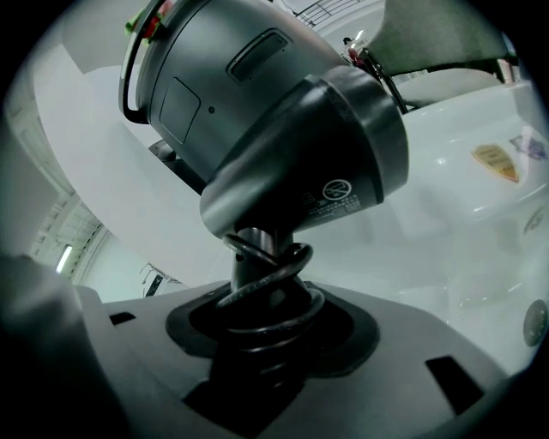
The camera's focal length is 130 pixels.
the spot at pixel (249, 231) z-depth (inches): 3.5
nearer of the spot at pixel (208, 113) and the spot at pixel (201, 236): spot at pixel (208, 113)
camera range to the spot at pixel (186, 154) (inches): 13.8
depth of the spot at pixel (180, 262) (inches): 11.7
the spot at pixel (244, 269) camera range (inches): 3.0
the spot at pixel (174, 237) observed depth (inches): 12.0
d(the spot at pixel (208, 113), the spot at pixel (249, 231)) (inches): 13.3
